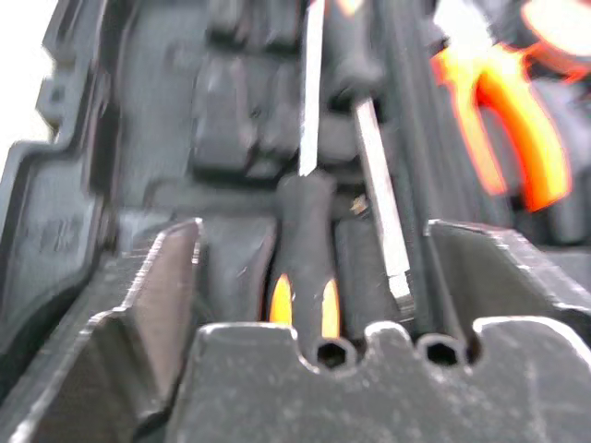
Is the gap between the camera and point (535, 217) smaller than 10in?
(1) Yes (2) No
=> 1
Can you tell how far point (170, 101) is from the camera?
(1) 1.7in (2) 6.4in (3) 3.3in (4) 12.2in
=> 2
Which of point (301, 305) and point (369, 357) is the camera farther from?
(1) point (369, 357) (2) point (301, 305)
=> 2
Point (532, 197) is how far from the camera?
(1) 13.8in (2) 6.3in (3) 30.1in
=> 2
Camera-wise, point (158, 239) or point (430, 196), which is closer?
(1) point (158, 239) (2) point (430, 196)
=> 1
